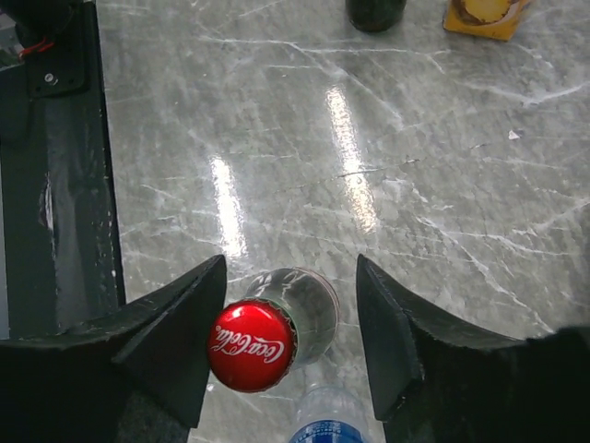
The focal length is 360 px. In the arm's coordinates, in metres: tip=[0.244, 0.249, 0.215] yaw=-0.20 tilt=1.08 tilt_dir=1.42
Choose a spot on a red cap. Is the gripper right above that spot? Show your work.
Red cap: at (251, 343)
Where the gripper would land: (316, 281)
Offset right in the image ≈ -0.006 m
Offset up in the image ≈ -0.027 m
Image right, in the arm's axes = (cos(yaw), sin(yaw)) = (cos(-0.20), sin(-0.20)) = (0.980, -0.199)
Image up, in the arm's axes = (-sin(yaw), cos(yaw)) = (0.199, 0.980)
Move = offset right · image right + offset up · image up = -0.006 · (0.980, -0.199) + (-0.027) · (0.199, 0.980) = (-0.011, -0.025) m
Goal = tip + move = (0.244, 0.249) + (-0.011, -0.025) = (0.233, 0.224) m
Distance to move = √((-0.011)² + (-0.025)²) = 0.027 m
Lined up (within 0.02 m)? 0.027 ≥ 0.02, so no
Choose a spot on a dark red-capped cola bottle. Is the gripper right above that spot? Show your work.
Dark red-capped cola bottle: at (275, 331)
Where the gripper would land: (316, 281)
Offset right in the image ≈ 0.001 m
Offset up in the image ≈ -0.023 m
Image right, in the arm's axes = (cos(yaw), sin(yaw)) = (cos(-0.20), sin(-0.20)) = (0.980, -0.199)
Image up, in the arm's axes = (-sin(yaw), cos(yaw)) = (0.199, 0.980)
Move = offset right · image right + offset up · image up = 0.001 · (0.980, -0.199) + (-0.023) · (0.199, 0.980) = (-0.004, -0.023) m
Goal = tip + move = (0.244, 0.249) + (-0.004, -0.023) = (0.240, 0.226) m
Distance to move = √((-0.004)² + (-0.023)²) = 0.023 m
Lined up (within 0.02 m)? 0.023 ≥ 0.02, so no
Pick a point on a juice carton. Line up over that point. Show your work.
Juice carton: at (494, 18)
Where the gripper would land: (316, 281)
Offset right in the image ≈ 0.175 m
Offset up in the image ≈ 0.249 m
Image right, in the arm's axes = (cos(yaw), sin(yaw)) = (cos(-0.20), sin(-0.20)) = (0.980, -0.199)
Image up, in the arm's axes = (-sin(yaw), cos(yaw)) = (0.199, 0.980)
Move = offset right · image right + offset up · image up = 0.175 · (0.980, -0.199) + 0.249 · (0.199, 0.980) = (0.221, 0.209) m
Goal = tip + move = (0.244, 0.249) + (0.221, 0.209) = (0.465, 0.458) m
Distance to move = √(0.221² + 0.209²) = 0.304 m
Lined up before moving (within 0.02 m)? 0.304 ≥ 0.02, so no
